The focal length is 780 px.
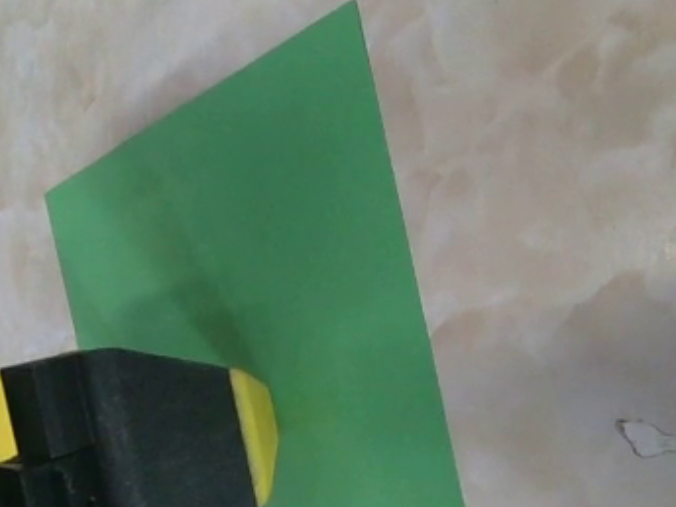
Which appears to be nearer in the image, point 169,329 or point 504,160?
point 504,160

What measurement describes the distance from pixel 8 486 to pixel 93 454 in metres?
0.017

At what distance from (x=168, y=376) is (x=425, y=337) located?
0.059m

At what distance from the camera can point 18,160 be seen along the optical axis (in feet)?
1.115

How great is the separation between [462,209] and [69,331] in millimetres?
218

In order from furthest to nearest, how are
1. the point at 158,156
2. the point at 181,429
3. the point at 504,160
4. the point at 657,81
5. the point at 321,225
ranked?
the point at 158,156
the point at 321,225
the point at 181,429
the point at 504,160
the point at 657,81

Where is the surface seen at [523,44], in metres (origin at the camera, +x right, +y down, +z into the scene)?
(0.035, -0.039, 0.146)

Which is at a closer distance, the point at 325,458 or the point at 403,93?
the point at 403,93

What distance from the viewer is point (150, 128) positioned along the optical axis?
0.831 ft

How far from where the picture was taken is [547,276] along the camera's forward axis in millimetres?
149

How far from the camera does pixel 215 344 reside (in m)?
0.243

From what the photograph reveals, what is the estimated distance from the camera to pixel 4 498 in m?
0.157

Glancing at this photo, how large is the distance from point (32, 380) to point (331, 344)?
7.4 centimetres

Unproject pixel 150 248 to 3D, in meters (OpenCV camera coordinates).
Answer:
(-0.063, -0.001, 0.264)

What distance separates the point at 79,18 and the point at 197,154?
0.083 meters

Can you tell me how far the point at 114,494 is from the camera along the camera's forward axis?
0.533 feet

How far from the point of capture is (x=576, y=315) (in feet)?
0.476

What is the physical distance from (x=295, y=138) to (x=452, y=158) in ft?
0.169

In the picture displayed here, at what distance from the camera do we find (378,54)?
0.174 metres

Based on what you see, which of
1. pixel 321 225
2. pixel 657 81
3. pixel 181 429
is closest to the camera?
pixel 657 81

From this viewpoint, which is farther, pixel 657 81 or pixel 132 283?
pixel 132 283

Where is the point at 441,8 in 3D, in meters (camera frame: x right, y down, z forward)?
(0.021, -0.050, 0.160)

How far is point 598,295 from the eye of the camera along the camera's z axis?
14.1cm
